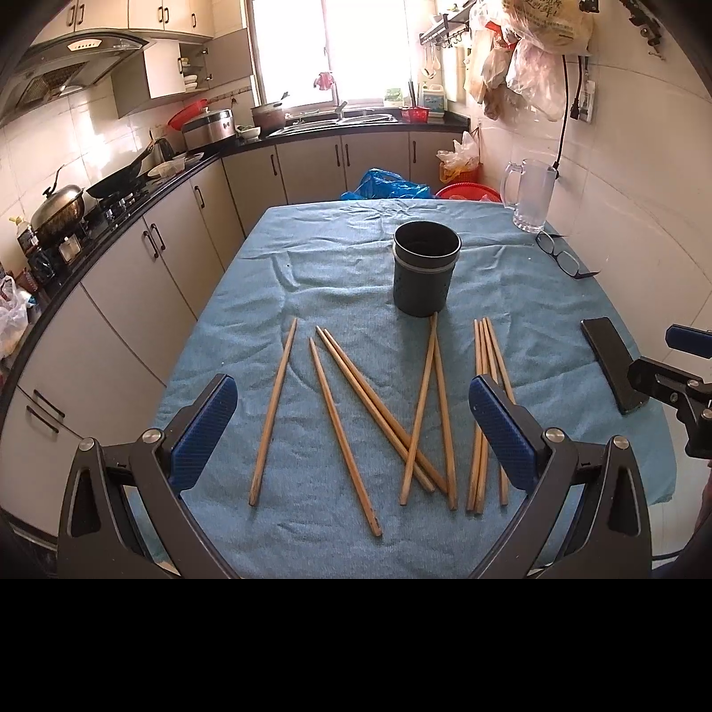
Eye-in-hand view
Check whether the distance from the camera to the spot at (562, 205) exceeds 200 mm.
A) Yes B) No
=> A
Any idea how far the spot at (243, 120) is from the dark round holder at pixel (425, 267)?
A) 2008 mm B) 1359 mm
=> A
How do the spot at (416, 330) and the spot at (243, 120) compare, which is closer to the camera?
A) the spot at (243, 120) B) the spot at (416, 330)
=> B
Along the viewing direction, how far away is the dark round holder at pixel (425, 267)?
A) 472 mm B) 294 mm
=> B
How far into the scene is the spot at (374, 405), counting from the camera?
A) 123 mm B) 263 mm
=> B
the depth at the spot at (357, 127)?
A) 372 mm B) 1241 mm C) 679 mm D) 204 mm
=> B
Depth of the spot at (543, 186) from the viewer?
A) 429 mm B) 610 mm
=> A
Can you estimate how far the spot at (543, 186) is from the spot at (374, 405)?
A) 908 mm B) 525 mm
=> B
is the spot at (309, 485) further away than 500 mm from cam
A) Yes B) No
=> B
